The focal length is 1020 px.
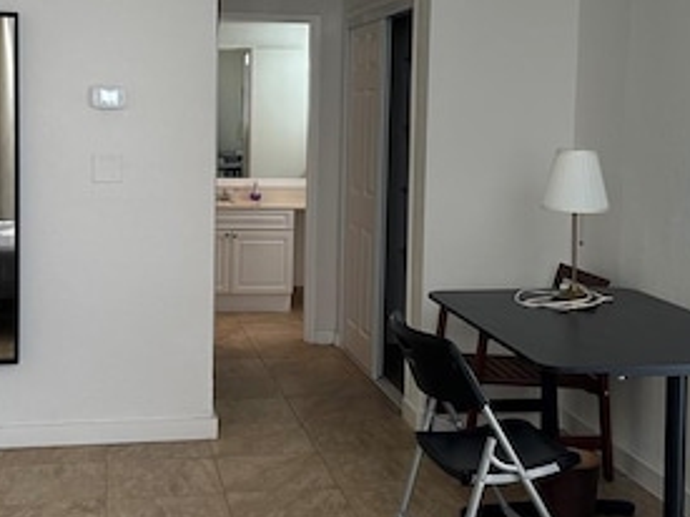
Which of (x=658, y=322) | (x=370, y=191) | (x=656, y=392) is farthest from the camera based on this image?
(x=370, y=191)

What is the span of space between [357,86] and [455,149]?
1439mm

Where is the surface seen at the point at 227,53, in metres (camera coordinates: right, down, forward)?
(-0.93, -1.61, 7.90)

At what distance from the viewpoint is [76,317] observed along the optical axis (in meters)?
4.47

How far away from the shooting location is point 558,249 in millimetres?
4818

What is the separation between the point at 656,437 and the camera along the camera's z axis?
418cm

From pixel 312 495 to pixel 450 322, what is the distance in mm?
1111

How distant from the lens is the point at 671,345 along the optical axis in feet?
10.4

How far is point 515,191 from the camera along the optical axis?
4.76 metres

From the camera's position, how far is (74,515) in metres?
3.75

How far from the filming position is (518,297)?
12.8 feet

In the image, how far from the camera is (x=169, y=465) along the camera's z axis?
14.2 feet

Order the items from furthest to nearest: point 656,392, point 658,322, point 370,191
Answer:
1. point 370,191
2. point 656,392
3. point 658,322

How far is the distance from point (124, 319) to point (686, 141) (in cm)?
245

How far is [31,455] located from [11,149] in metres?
1.31

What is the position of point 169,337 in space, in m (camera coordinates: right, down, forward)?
(-0.79, 0.35, 4.60)

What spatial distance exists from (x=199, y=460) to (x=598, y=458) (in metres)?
1.64

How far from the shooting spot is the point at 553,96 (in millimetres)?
4745

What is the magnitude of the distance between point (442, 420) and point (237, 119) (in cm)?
386

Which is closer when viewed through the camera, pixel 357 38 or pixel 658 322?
pixel 658 322

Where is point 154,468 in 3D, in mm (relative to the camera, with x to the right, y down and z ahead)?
(-795, 864, 4284)

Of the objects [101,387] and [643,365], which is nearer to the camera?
[643,365]

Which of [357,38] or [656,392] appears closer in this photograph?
[656,392]
